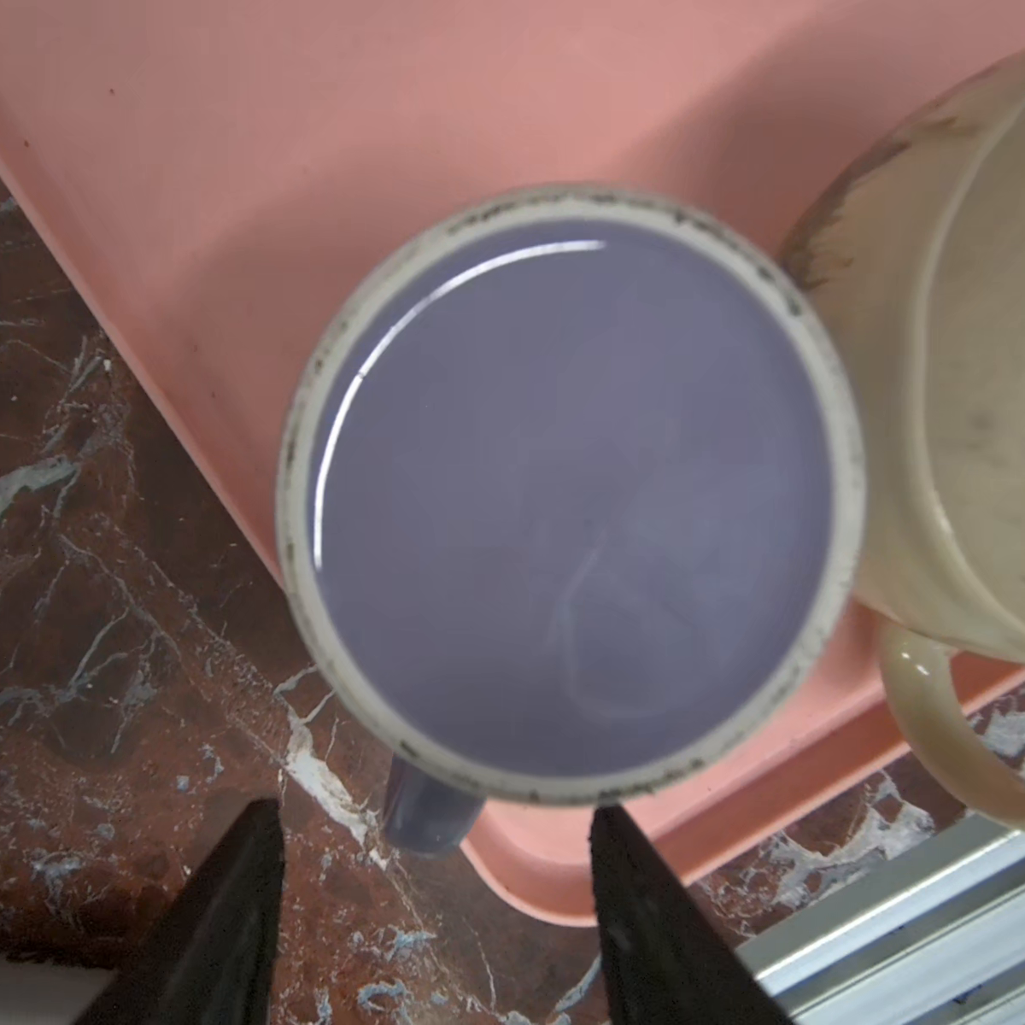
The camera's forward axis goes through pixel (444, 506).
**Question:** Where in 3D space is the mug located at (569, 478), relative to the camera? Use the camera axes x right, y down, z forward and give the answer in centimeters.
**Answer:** (1.6, -0.4, 7.3)

